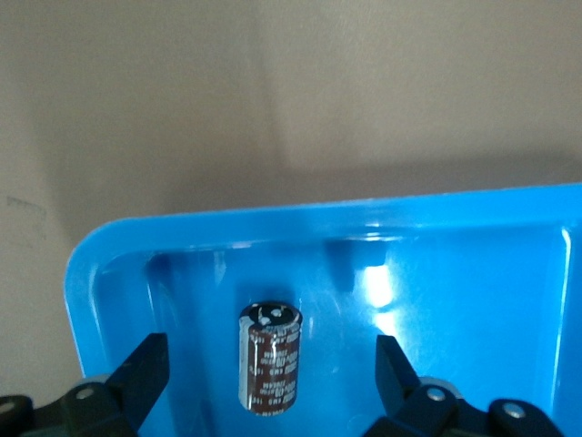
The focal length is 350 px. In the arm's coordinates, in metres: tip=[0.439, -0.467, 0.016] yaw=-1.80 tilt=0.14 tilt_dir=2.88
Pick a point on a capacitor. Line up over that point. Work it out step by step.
Capacitor: pixel (270, 371)
Going straight down, the gripper lands at: (271, 355)
Gap right in the picture ≈ -0.001 m
Gap up in the picture ≈ -0.005 m
Picture right, in the arm's axes = (cos(yaw), sin(yaw)) = (cos(-1.80), sin(-1.80)) = (-0.227, -0.974)
Picture up, in the arm's axes = (-sin(yaw), cos(yaw)) = (0.974, -0.227)
Move = gap right · picture right + gap up · picture up = -0.001 · (-0.227, -0.974) + (-0.005) · (0.974, -0.227) = (-0.005, 0.002) m
Target = tip + move = (0.439, -0.467) + (-0.005, 0.002) = (0.434, -0.465) m
Length of the move = √((-0.005)² + 0.002²) = 0.005 m
Lined up already (within 0.02 m)? 0.005 < 0.02, so yes
